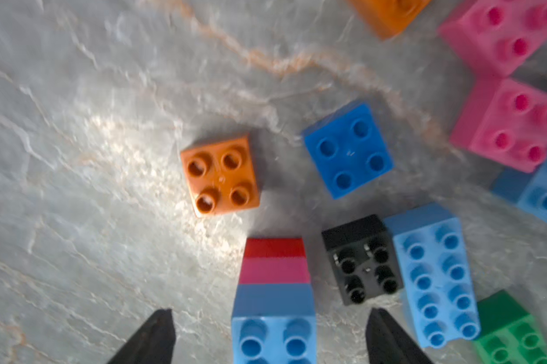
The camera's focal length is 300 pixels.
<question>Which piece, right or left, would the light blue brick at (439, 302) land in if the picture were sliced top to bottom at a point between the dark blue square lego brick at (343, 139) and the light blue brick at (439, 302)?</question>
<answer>right</answer>
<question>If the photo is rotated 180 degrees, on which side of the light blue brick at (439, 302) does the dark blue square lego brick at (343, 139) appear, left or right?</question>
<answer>right</answer>
